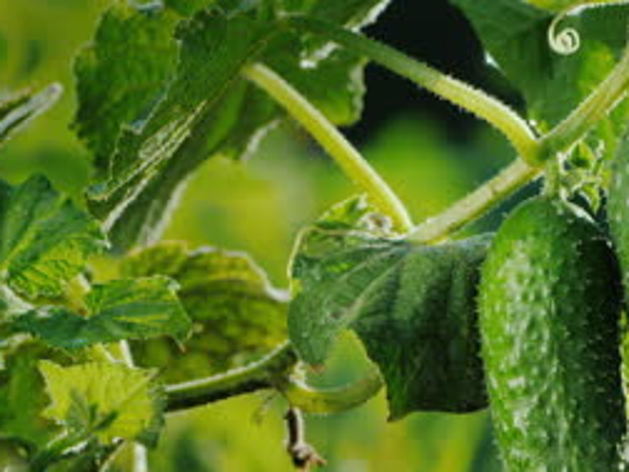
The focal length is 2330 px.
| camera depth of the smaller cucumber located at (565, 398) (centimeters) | 56 |
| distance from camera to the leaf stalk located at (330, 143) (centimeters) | 67 |
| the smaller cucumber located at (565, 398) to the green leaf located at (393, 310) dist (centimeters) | 5 |
